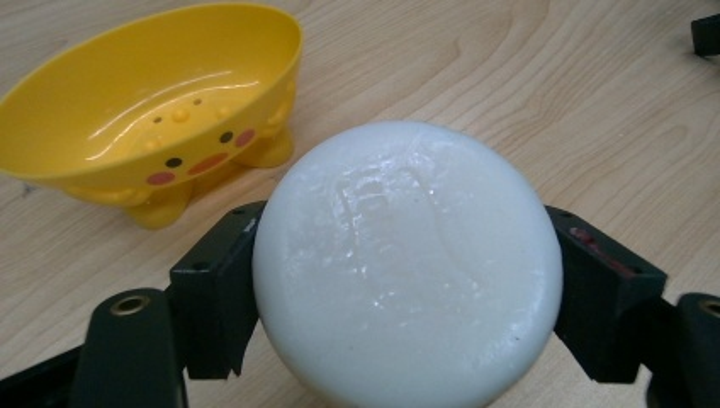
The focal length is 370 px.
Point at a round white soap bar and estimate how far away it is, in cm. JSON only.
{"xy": [408, 264], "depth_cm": 6.5}
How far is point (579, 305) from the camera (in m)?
0.074
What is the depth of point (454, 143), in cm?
7.5
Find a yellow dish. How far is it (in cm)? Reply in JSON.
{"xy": [128, 92], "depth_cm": 16.8}
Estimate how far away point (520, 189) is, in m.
0.073
